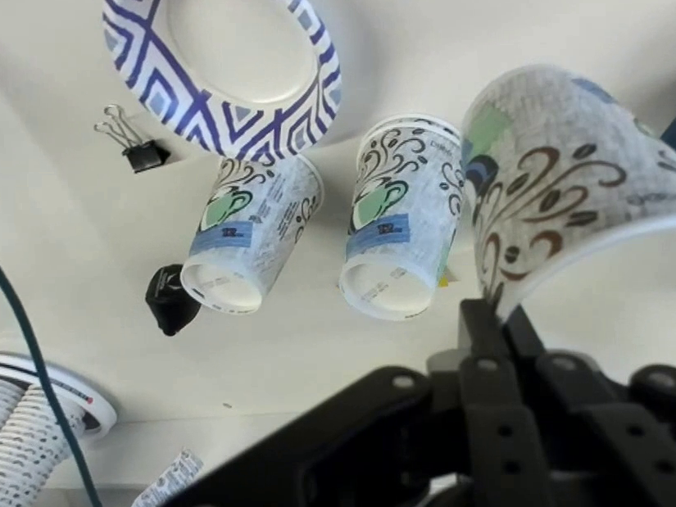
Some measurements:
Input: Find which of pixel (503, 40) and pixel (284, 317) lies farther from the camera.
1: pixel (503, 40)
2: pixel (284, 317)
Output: 2
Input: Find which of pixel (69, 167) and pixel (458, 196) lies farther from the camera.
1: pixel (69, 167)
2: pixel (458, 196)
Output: 1
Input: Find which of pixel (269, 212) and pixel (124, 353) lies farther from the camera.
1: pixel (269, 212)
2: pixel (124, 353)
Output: 2
